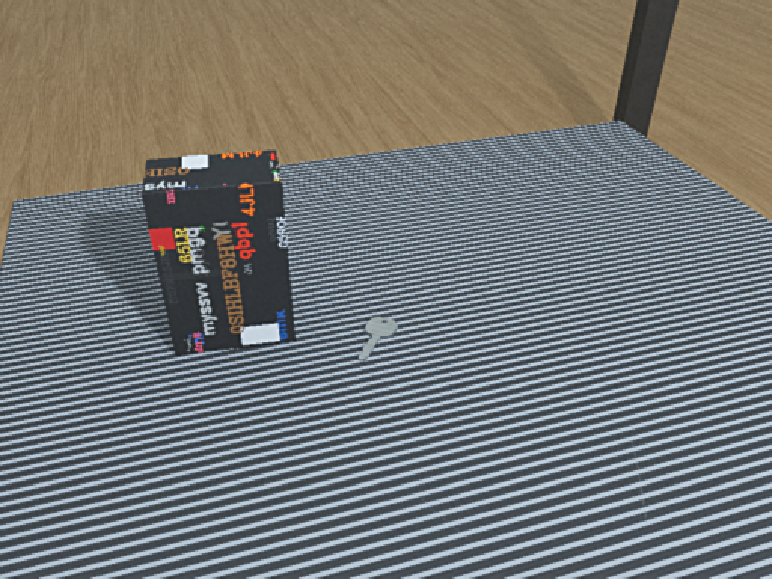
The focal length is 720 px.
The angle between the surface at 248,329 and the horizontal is 90 deg.
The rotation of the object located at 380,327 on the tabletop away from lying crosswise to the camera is 68 deg.
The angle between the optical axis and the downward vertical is 54 deg.
